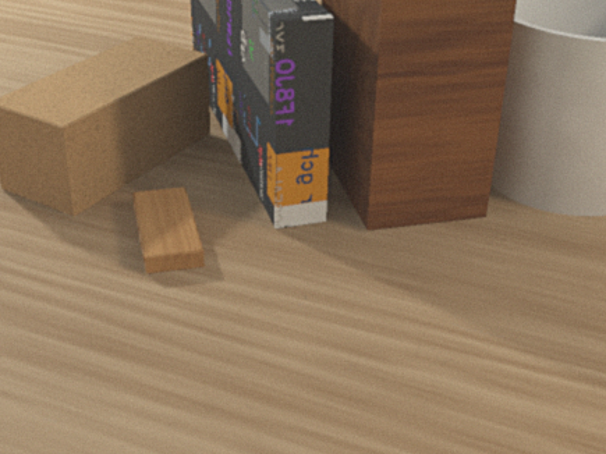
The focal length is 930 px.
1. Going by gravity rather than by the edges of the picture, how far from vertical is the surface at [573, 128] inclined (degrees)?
6°
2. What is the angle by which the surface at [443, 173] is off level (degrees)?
90°
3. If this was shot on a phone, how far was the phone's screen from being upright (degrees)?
32°
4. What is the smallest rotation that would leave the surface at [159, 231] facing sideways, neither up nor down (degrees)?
90°
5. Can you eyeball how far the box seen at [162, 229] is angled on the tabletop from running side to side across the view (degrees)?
76°
